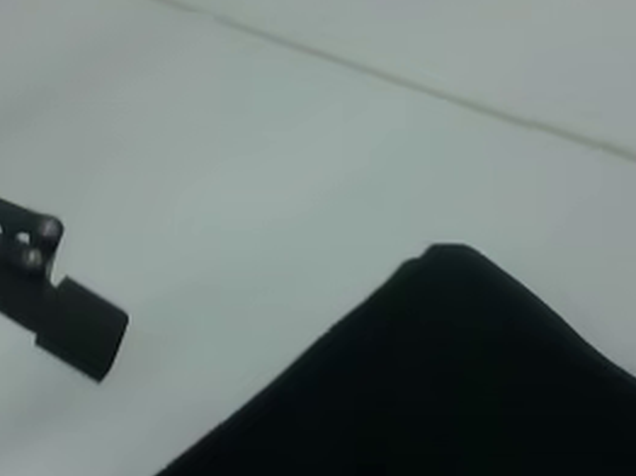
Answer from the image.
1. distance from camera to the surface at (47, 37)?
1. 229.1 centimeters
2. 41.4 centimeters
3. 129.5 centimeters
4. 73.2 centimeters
4. 73.2 centimeters
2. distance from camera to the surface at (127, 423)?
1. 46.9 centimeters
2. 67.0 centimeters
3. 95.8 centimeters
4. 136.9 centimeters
1. 46.9 centimeters
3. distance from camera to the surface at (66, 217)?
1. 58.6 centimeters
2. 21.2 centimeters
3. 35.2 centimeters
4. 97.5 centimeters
1. 58.6 centimeters
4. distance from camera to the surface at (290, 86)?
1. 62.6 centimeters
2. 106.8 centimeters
1. 62.6 centimeters
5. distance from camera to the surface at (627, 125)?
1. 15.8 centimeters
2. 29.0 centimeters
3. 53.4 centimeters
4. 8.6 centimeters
3. 53.4 centimeters
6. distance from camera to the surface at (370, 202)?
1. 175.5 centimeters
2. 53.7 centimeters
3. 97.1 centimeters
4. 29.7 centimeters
2. 53.7 centimeters
